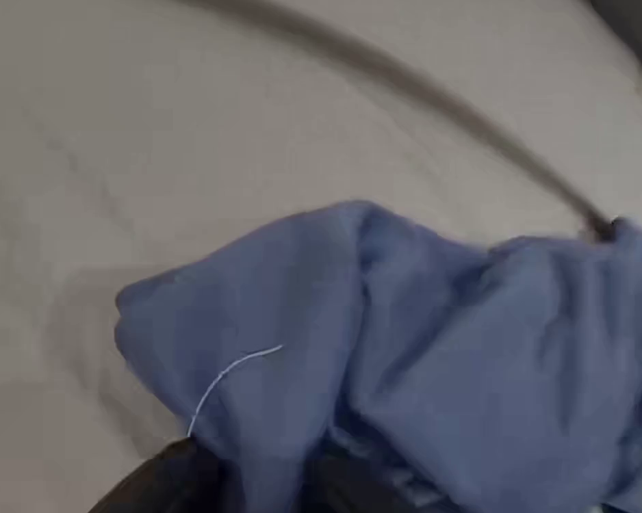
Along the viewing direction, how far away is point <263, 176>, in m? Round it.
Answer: Roughly 0.17 m from the viewpoint.
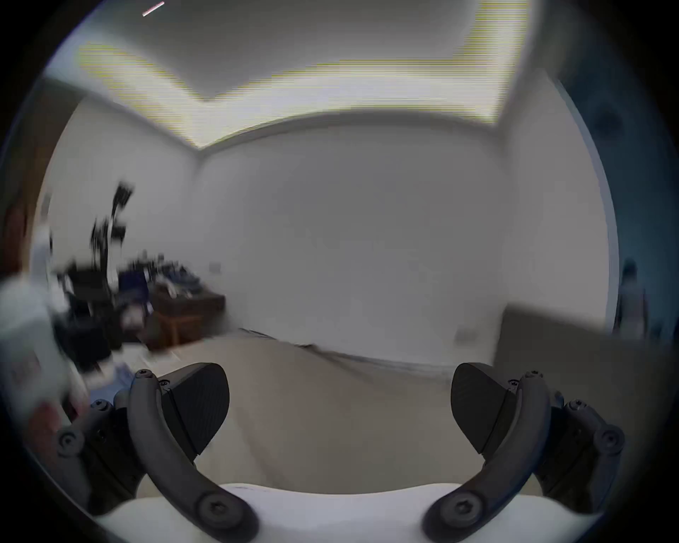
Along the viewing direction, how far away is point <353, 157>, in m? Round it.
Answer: Roughly 1.36 m from the viewpoint.
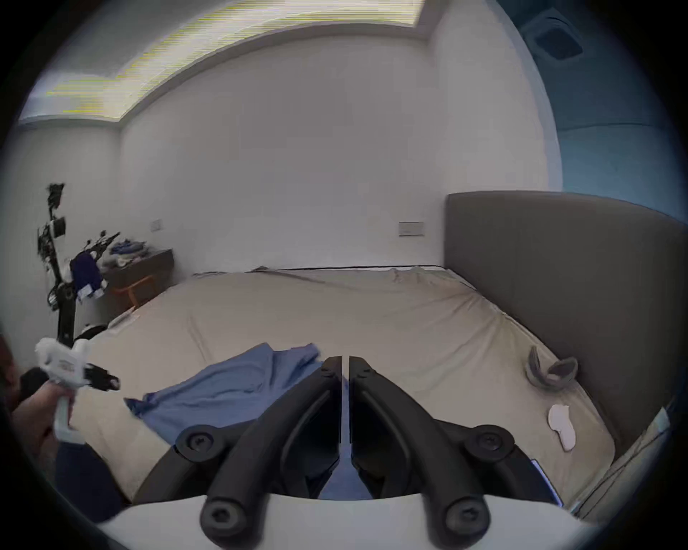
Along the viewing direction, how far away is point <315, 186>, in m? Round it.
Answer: Roughly 1.24 m from the viewpoint.
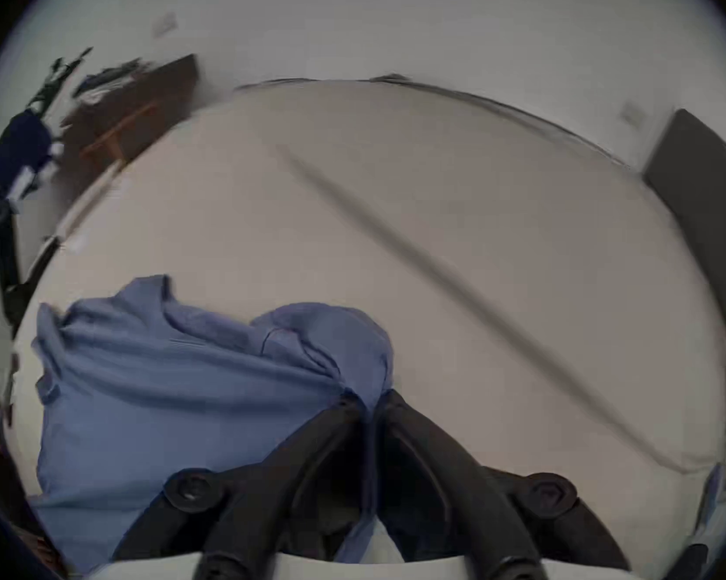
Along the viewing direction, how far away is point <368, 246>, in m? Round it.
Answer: Roughly 0.25 m from the viewpoint.
